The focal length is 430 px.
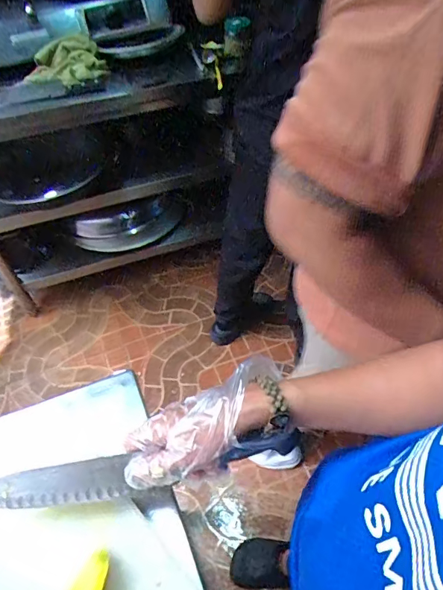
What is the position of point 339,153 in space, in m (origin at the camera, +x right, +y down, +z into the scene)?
(0.093, -0.111, 0.336)

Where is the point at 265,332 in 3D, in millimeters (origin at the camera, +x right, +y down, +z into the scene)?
(153, 129, 1464)

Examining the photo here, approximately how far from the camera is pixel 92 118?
1.020 meters

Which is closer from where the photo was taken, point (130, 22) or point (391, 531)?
point (391, 531)

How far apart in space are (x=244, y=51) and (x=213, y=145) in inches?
10.06

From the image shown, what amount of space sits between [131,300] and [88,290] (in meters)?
0.154

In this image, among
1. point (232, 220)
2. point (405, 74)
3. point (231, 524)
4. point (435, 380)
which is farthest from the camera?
point (232, 220)

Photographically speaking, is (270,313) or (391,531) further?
(270,313)

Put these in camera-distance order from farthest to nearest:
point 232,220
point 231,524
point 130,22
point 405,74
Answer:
point 232,220
point 231,524
point 130,22
point 405,74

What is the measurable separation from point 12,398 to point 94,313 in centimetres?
37.1

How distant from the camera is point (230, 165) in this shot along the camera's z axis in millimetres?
1172

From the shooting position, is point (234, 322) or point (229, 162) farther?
point (234, 322)

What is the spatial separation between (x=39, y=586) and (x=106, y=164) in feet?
3.345

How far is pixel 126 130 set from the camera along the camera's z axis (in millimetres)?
1052

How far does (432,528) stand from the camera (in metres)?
0.195

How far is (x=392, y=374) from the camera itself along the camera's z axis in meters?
0.355

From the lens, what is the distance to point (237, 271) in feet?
5.012

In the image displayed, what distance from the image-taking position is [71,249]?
4.612 feet

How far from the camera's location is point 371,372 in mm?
363

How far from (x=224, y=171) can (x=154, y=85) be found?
1.146ft

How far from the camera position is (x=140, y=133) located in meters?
1.062

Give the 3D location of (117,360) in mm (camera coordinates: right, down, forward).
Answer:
(-346, 219, 1416)

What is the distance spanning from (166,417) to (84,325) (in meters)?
1.182
